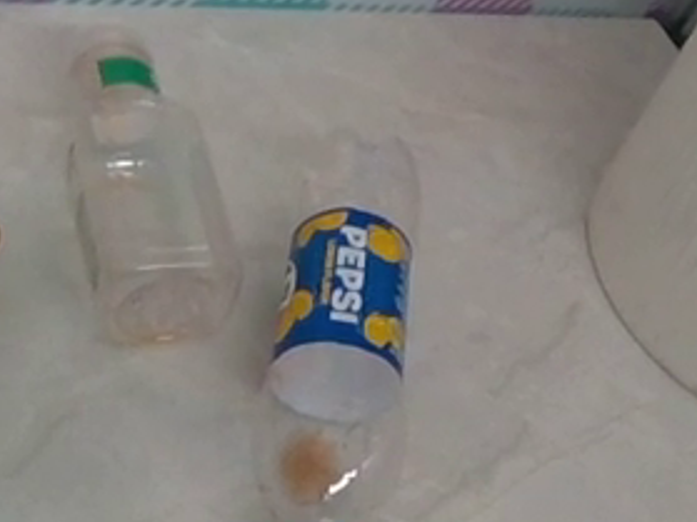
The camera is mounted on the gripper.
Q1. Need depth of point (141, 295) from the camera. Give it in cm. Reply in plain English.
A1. About 40.9 centimetres from the camera.

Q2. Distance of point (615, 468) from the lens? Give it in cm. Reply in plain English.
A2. About 47.9 centimetres from the camera.

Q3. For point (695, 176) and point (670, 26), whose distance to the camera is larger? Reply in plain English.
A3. point (670, 26)

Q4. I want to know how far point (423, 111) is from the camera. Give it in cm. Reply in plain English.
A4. Maybe 61.0 centimetres.

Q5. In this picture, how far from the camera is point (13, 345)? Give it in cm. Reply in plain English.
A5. It's about 41.6 centimetres away.

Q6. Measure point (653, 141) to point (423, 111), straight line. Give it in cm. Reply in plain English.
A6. Roughly 14.7 centimetres in a straight line.

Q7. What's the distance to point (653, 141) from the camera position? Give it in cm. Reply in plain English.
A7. I'd say 52.6 centimetres.

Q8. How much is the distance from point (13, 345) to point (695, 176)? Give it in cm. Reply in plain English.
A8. roughly 33.0 centimetres

